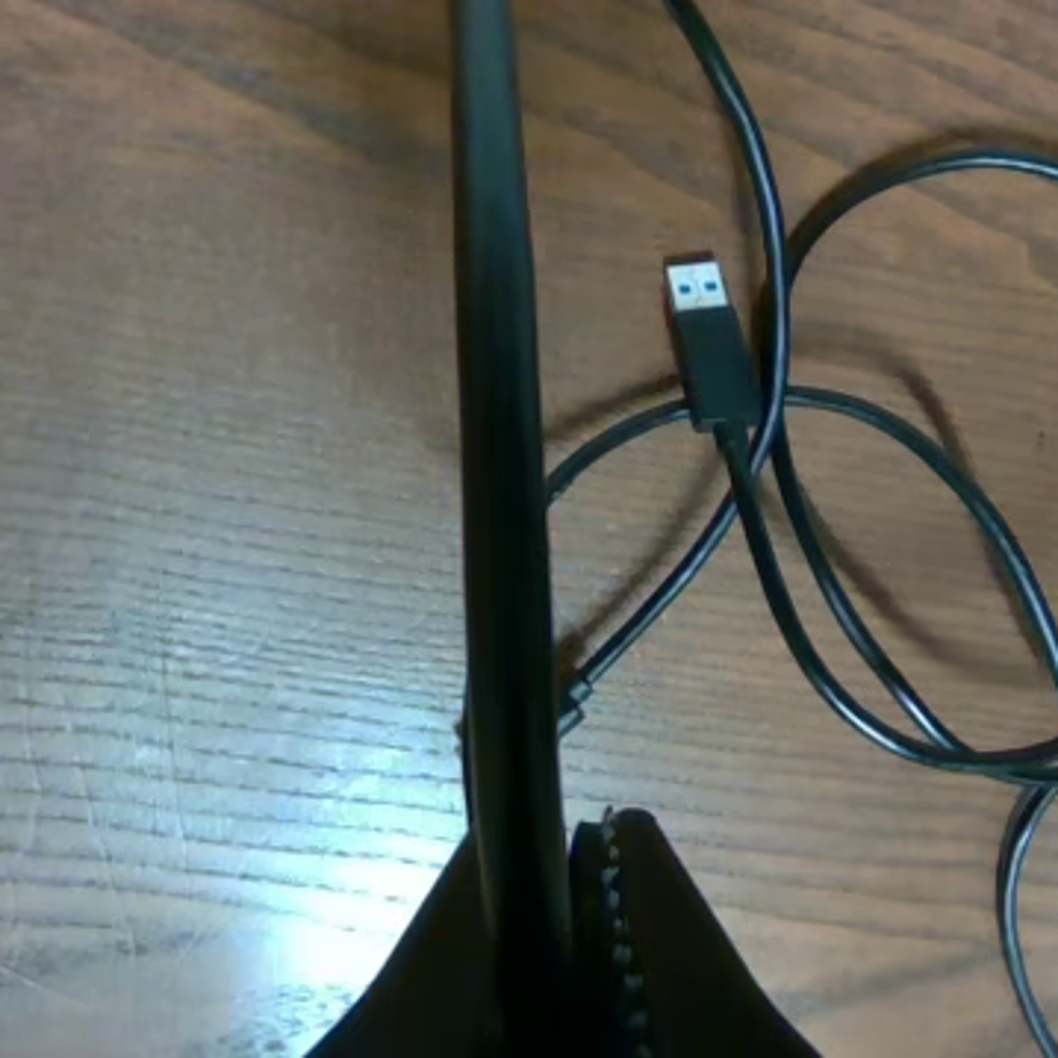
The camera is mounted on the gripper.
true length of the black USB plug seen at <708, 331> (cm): 4
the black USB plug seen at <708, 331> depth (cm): 22
